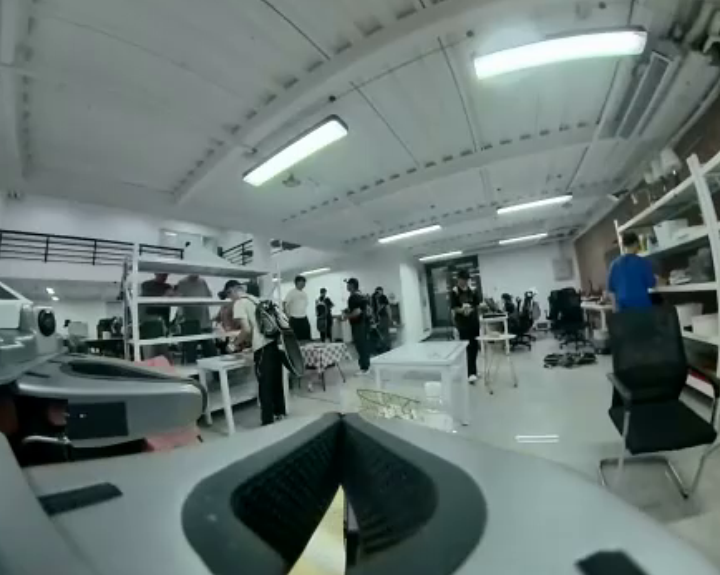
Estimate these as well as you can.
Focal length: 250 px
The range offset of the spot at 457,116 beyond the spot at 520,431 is 35 cm.
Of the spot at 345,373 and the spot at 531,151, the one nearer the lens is the spot at 531,151.
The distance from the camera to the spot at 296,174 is 305 cm.
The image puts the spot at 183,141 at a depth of 198 cm.
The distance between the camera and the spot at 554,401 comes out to 225 cm.
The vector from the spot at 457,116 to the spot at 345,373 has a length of 420 cm.
